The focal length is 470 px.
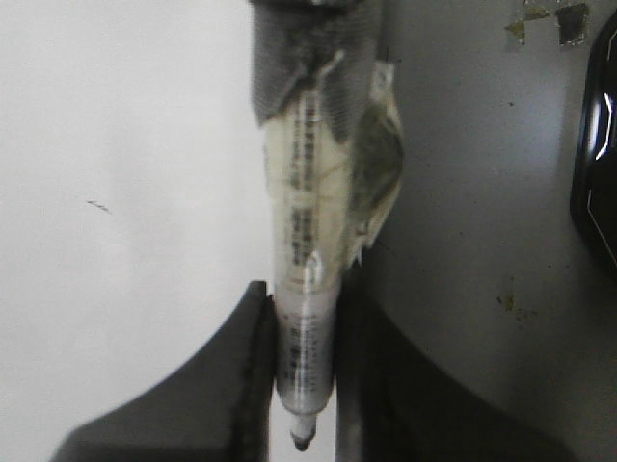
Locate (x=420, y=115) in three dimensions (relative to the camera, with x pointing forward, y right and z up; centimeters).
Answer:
(97.3, 22.9, 19.2)

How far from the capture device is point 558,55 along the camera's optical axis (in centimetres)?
85.7

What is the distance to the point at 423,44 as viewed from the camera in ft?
3.130

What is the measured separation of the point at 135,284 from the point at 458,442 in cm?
24.8

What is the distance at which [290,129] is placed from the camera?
0.311 feet

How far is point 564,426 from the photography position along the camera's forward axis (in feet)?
3.026

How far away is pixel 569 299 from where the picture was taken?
89.9 cm

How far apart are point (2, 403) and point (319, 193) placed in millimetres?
245

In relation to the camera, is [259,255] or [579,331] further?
[579,331]

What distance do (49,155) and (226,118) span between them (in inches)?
3.86

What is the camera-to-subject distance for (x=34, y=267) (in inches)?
9.74

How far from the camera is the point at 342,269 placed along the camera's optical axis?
0.110m

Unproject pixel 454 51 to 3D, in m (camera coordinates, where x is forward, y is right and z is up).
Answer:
(0.931, 0.284, 0.310)

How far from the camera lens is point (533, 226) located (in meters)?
0.910

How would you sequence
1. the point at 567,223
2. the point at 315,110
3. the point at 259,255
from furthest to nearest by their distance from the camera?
1. the point at 567,223
2. the point at 259,255
3. the point at 315,110

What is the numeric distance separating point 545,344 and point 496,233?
23.2cm

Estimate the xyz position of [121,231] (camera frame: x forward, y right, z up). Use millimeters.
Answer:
(268, -106, -12)

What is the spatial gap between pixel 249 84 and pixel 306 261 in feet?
0.703

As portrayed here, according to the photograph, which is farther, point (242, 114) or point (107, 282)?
point (242, 114)

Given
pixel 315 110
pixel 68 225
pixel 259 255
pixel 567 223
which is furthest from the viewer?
pixel 567 223

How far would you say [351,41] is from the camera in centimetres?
9.2

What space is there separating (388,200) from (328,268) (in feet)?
0.085

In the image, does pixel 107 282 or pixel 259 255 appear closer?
pixel 107 282
